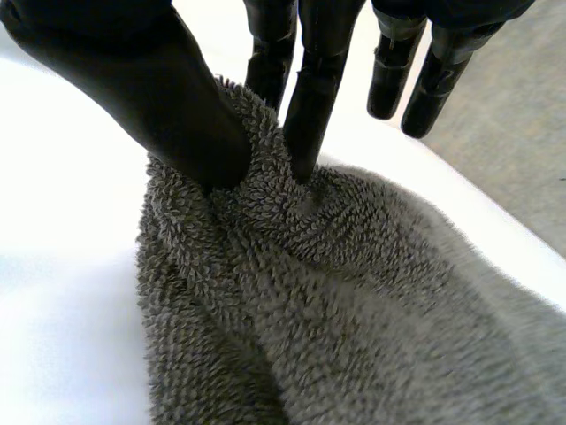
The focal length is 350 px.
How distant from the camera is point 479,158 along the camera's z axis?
2.442 feet

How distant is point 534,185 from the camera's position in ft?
2.11

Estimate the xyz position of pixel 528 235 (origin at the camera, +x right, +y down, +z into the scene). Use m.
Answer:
(0.433, 0.046, 0.602)

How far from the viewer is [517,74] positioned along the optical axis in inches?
27.71

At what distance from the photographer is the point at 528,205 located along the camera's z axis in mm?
647

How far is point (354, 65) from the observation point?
73.8cm

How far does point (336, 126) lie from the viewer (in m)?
0.61

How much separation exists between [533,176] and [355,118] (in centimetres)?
35.7

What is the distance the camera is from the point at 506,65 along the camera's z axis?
2.392ft

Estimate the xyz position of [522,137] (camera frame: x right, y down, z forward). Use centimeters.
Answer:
(47.5, -14.1, 67.7)

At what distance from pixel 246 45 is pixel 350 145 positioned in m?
0.29

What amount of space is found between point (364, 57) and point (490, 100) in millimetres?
289

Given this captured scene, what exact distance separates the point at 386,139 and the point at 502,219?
260 mm

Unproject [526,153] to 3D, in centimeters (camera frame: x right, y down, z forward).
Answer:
(47.5, -10.8, 66.5)

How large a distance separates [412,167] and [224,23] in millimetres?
420

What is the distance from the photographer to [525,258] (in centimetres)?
48.6

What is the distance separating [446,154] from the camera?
0.82 meters
